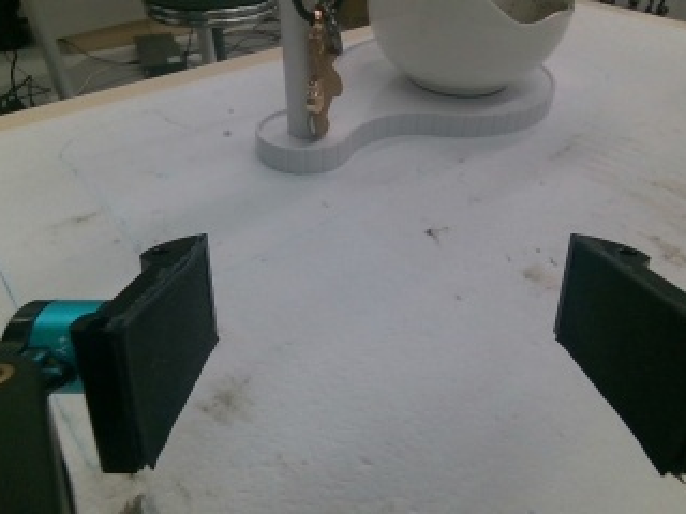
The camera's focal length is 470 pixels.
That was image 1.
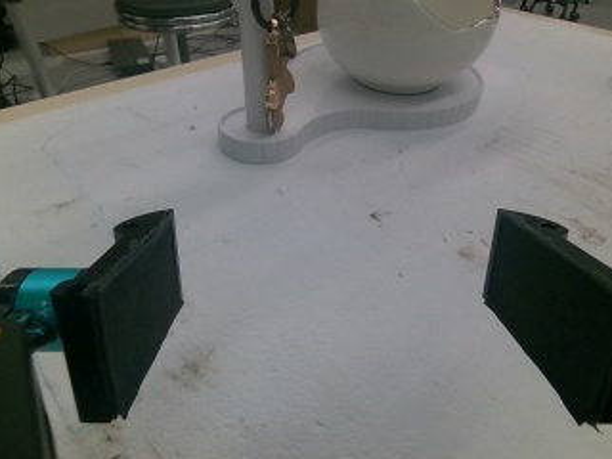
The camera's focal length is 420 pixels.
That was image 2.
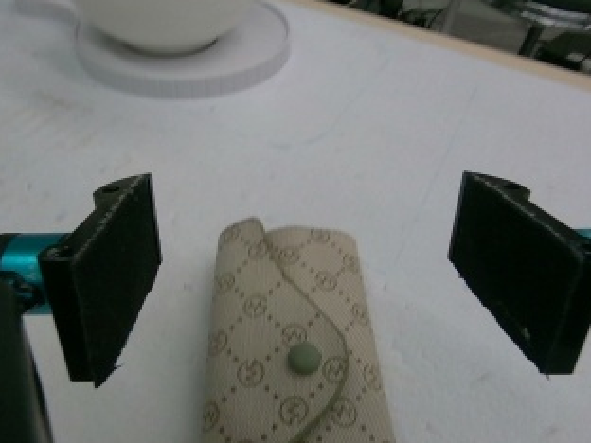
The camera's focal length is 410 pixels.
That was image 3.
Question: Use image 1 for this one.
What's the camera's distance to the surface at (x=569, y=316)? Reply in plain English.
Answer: It's about 10.2 centimetres away.

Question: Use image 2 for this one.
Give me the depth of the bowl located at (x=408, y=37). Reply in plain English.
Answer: Depth: 27.7 centimetres.

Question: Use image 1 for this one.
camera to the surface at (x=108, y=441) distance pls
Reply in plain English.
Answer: Depth: 7.1 centimetres.

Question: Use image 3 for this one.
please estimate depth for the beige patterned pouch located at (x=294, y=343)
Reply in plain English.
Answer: Somewhere near 13.2 centimetres.

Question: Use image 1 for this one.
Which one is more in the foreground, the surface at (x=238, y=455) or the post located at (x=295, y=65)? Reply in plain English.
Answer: Closer: the surface at (x=238, y=455)

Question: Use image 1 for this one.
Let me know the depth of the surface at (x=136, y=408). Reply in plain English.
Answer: 7.0 centimetres.

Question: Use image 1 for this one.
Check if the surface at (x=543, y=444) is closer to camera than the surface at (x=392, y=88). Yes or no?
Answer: yes

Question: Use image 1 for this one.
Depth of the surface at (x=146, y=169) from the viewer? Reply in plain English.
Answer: It's roughly 27.4 centimetres from the lens.

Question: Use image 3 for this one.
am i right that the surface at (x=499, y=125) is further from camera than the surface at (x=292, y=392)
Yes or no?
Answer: yes

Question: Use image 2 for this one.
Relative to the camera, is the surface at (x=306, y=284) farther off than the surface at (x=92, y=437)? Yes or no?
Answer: yes

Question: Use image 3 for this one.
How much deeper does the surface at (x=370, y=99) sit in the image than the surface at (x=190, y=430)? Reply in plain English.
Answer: About 15.5 centimetres.

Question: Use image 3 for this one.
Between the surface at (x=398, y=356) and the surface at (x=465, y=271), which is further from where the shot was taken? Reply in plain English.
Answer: the surface at (x=398, y=356)

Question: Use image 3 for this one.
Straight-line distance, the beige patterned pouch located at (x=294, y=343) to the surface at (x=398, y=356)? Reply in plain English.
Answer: roughly 5.4 centimetres

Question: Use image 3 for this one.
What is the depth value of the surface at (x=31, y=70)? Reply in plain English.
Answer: Looks like 28.3 centimetres.

